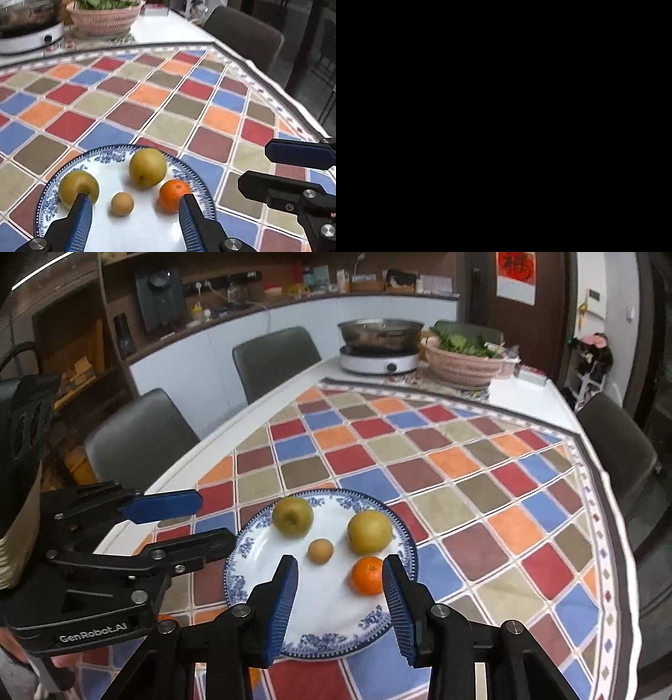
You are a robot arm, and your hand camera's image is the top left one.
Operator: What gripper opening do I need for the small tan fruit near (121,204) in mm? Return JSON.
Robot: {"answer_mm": 28}
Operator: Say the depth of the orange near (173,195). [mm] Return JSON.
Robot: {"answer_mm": 270}
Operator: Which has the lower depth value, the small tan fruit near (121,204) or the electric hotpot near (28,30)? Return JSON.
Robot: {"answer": "small tan fruit"}
